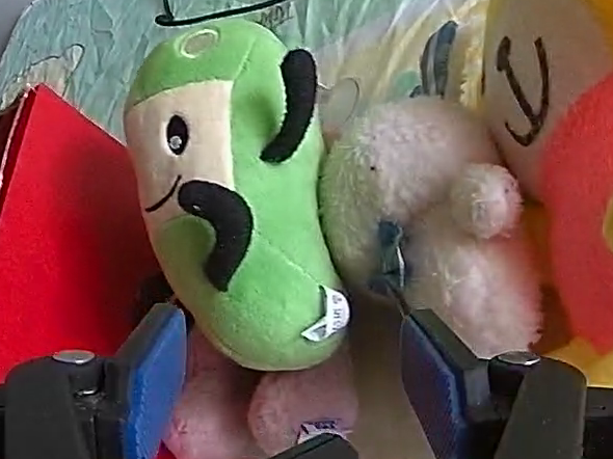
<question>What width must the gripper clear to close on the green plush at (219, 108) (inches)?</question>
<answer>The green plush at (219, 108) has a width of 2.4 in.</answer>
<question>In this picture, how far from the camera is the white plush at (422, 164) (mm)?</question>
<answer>Along the camera's viewing axis, the white plush at (422, 164) is 250 mm out.</answer>
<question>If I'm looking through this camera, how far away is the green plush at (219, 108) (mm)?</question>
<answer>Measured from the camera, the green plush at (219, 108) is 262 mm away.</answer>
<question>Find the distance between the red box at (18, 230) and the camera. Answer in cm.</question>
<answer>From the lens, the red box at (18, 230) is about 29.8 cm away.</answer>
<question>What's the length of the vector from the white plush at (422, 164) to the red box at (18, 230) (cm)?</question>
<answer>The Euclidean distance from the white plush at (422, 164) to the red box at (18, 230) measures 16.3 cm.</answer>
